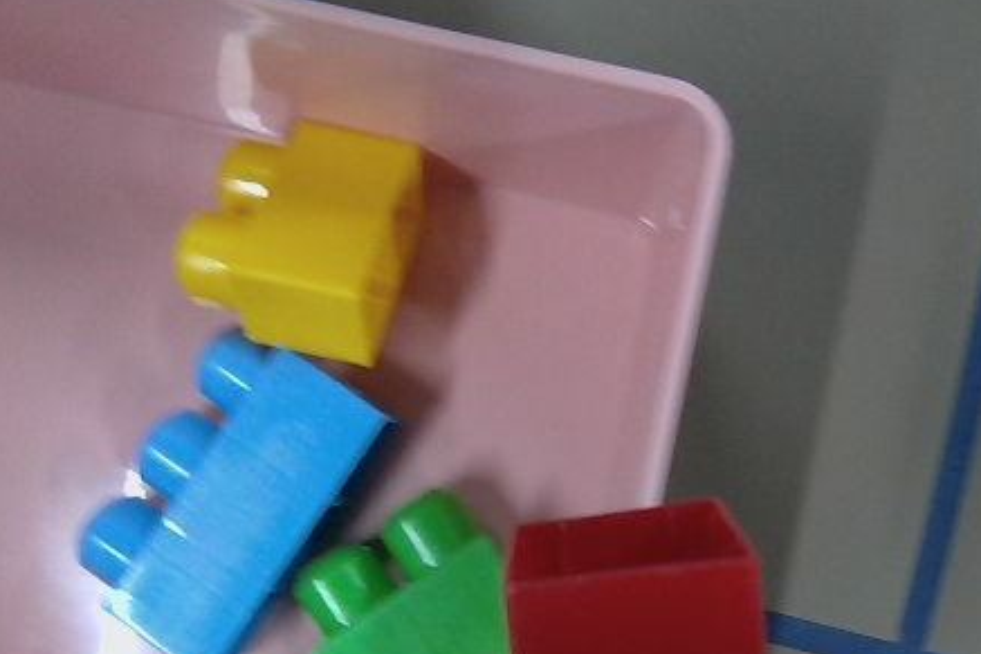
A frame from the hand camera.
Query: Verify: width of the blue brick at pixel (x=252, y=482) > 0.1 m? Yes or no?
Result: No.
Query: How long is the blue brick at pixel (x=252, y=482) in actual size? Give it in m. Tell me briefly.
Result: around 0.092 m
Query: Estimate the distance from the camera to the blue brick at pixel (x=252, y=482). Give it in m. Tell me briefly.
Result: Close to 0.301 m.
